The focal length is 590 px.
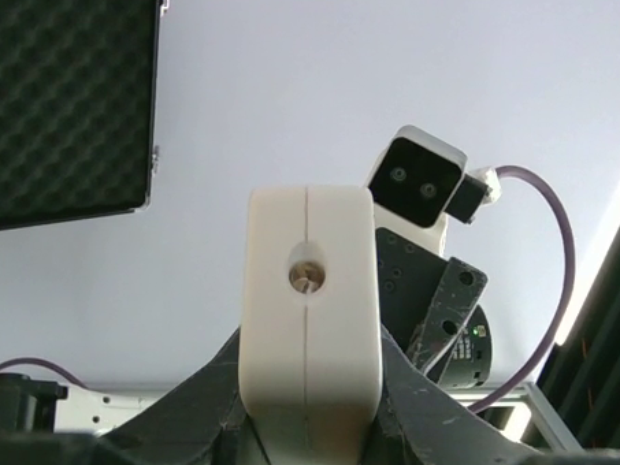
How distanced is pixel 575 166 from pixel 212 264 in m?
0.561

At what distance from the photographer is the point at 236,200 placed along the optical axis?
0.816 metres

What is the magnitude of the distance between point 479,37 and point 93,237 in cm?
57.5

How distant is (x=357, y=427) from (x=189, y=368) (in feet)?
2.940

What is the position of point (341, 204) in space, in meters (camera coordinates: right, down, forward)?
(0.005, -0.004, 0.094)

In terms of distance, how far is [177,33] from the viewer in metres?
0.699

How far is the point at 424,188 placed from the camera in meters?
0.315

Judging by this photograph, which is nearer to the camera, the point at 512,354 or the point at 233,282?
the point at 233,282

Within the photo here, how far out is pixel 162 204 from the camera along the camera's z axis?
0.800 m

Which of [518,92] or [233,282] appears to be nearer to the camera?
[518,92]

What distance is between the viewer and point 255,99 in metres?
0.753

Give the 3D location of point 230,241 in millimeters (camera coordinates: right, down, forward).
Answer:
(-113, 13, 846)

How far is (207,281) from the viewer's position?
34.33 inches

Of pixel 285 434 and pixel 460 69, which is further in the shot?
pixel 460 69

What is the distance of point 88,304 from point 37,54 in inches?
15.65

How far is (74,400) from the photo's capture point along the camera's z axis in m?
0.545

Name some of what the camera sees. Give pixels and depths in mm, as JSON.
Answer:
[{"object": "open case", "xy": [37, 75], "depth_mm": 585}]

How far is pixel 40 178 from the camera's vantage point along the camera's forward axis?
63.8 cm
